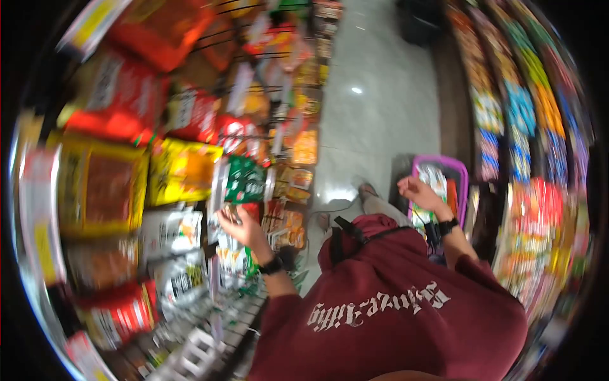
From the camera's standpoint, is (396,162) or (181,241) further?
(396,162)

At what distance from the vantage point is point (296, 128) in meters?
1.07

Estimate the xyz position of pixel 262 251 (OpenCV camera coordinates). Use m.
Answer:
(-0.103, 0.147, 0.444)

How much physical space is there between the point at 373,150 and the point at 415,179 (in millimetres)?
978

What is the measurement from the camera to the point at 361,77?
1.31 metres

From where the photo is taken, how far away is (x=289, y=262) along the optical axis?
48.7cm

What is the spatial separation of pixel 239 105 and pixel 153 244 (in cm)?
42.2

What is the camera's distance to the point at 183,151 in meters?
0.45

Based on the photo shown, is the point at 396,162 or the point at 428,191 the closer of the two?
the point at 428,191

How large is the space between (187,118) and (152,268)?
42.4 cm

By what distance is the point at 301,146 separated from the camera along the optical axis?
1282 millimetres

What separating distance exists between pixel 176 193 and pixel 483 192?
1.40m

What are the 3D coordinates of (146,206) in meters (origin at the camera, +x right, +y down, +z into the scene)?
(-0.386, 0.040, 0.357)

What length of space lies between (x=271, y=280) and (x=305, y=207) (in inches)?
34.76

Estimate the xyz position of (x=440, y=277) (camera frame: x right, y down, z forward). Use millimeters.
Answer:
(223, 143, 239)

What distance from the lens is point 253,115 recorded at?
769 millimetres

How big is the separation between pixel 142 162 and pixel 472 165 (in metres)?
1.45

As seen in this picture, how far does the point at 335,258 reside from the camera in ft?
1.78

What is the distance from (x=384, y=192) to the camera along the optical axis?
1356mm

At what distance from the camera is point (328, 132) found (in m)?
1.45
